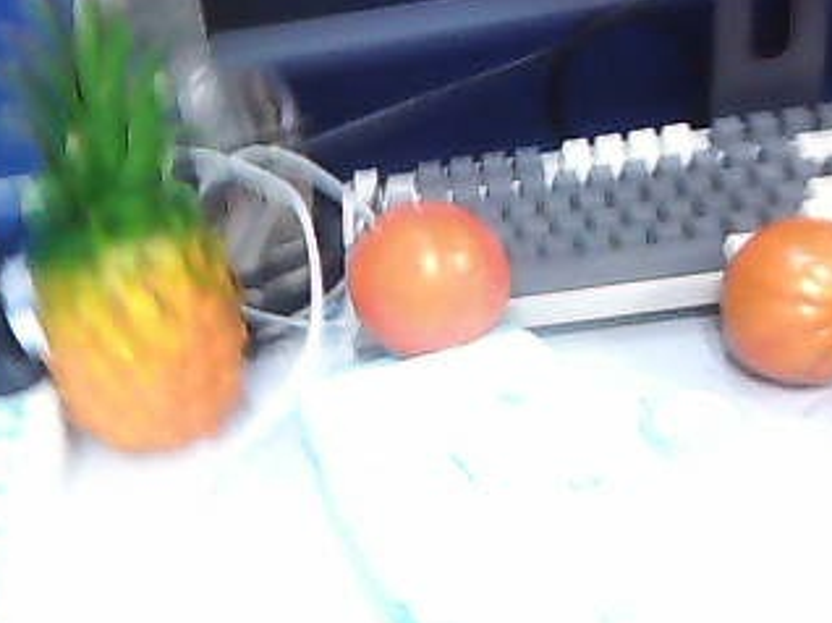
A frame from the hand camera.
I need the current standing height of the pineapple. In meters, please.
Around 0.200 m.
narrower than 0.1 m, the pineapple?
Yes.
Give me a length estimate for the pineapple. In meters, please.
Around 0.206 m.
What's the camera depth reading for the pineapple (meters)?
Around 0.541 m.
